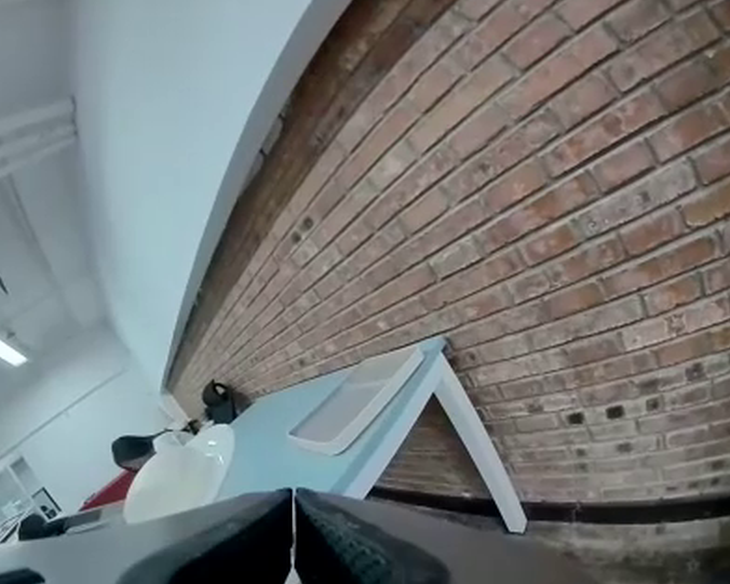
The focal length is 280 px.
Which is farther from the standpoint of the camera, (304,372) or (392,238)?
(304,372)

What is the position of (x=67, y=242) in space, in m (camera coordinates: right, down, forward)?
(-2.820, -0.670, 1.852)

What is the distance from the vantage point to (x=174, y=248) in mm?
1006

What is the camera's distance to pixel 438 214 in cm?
61.5

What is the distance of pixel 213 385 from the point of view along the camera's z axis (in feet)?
5.28

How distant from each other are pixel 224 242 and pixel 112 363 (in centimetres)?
365.2

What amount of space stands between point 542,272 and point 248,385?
153.5cm

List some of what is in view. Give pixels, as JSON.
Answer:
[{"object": "table", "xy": [308, 410]}, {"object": "plate", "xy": [177, 477]}]

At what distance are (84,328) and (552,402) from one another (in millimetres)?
4948

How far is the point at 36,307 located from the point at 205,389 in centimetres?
271.7

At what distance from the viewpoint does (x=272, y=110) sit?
2.021ft

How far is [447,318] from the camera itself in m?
0.70

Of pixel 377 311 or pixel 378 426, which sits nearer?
pixel 378 426

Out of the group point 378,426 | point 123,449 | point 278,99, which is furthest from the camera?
point 123,449

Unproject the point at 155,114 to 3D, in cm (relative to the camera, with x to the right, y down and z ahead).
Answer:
(-62.6, -62.1, 70.9)

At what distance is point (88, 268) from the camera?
2.35 m

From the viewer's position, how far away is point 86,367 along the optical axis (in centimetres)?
260.5

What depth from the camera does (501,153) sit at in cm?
50.7
